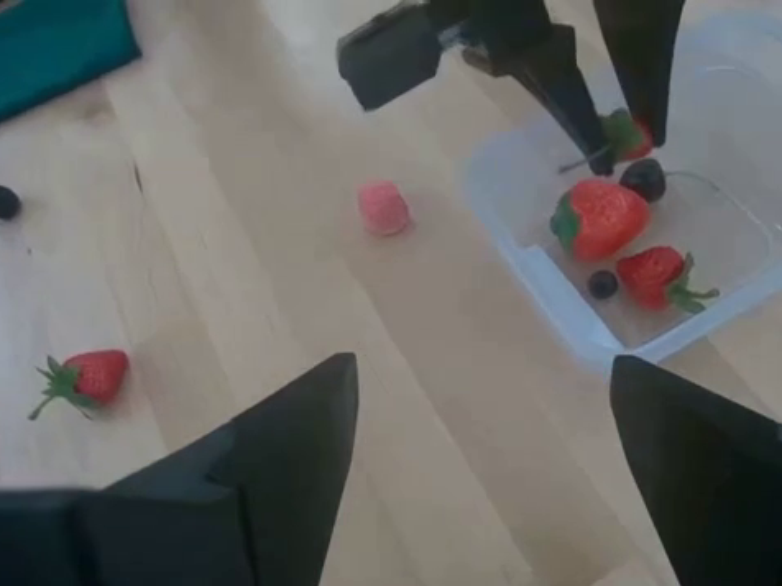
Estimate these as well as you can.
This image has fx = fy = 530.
### Does the gripper overshoot the red strawberry at (600, 220) with its fingertips when it advances 230 mm in its pointing direction?
Yes

### Quick one: left or right to back the gripper off from the small dark berry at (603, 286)?
Left

### Is the red strawberry at (600, 220) currently to the right of your hand?
Yes

